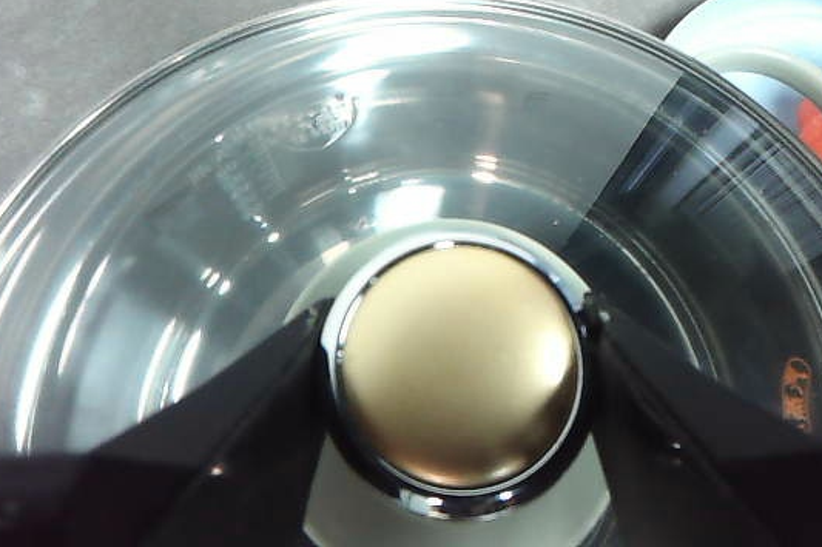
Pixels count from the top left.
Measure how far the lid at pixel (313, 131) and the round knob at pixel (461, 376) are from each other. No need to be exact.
12cm.

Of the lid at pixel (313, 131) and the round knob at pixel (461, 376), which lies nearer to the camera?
The round knob.

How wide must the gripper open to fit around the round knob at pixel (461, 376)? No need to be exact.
4cm.

